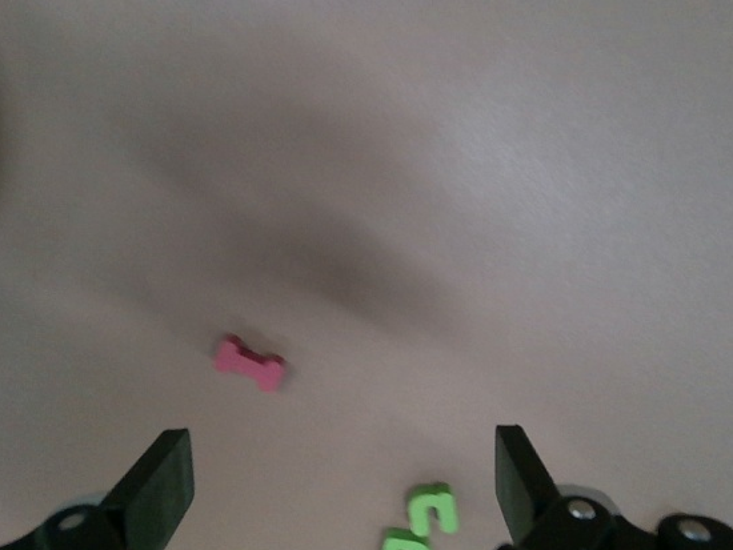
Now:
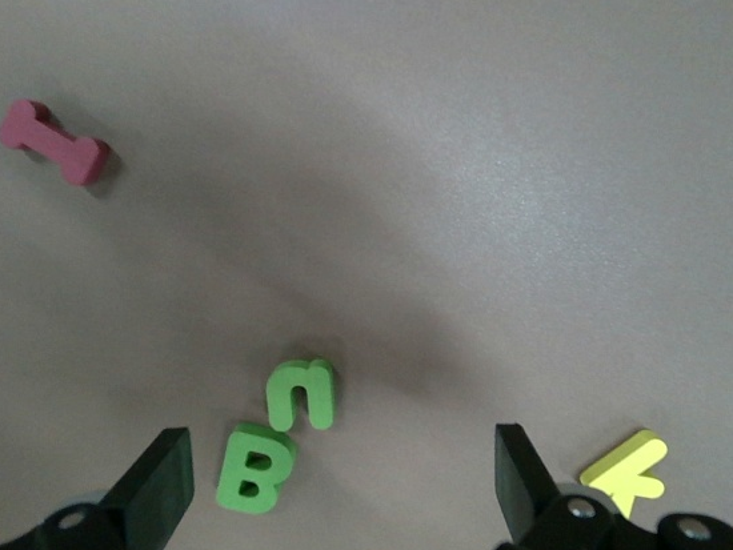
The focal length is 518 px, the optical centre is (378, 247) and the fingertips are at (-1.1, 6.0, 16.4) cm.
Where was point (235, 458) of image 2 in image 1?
out of view
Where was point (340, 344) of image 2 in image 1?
[456, 473]
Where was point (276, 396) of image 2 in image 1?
[416, 514]
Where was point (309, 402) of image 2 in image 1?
[440, 516]
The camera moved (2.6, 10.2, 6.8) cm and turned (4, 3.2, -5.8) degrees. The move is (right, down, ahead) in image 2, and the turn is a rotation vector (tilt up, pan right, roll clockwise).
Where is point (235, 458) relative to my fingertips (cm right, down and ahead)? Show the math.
In image 1: out of view, so can't triangulate
Estimated depth: about 18.5 cm
Right of the camera = (x - centre x) * depth / focal length = (235 - 378) * 18.5 / 518 = -5.1 cm
Down from the camera = (y - centre y) * depth / focal length = (458 - 247) * 18.5 / 518 = 7.5 cm
From the fingertips = (right, down, depth) - fingertips = (-5.1, 7.5, 18.5) - (-1.1, 6.0, 16.4) = (-4.0, 1.5, 2.1) cm
Between the fingers? no
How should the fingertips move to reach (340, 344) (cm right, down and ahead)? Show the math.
In image 1: (456, 473)
Lens distortion: small
Without the rotation = (456, 473) rotated by (-4, -3.2, 5.8) degrees = (403, 522)
Shift in y = 522 - 344 = 178 px
Pixels from centre = 522 - 247 = 275 px
Depth = (focal length * move down - pixels from centre * move ahead) / shift = (518 * 10.2 - 275 * 6.8) / 178 = (5283.6 - 1870) / 178 = 3413.6 / 178 = 19.2 cm
Right of the camera = (x - centre x) * depth / focal length = (340 - 378) * 19.2 / 518 = -1.4 cm
Down from the camera = (y - centre y) * depth / focal length = (344 - 247) * 19.2 / 518 = 3.6 cm
From the fingertips = (right, down, depth) - fingertips = (-1.4, 3.6, 19.2) - (-1.1, 6.0, 16.4) = (-0.3, -2.4, 2.8) cm
Between the fingers? no
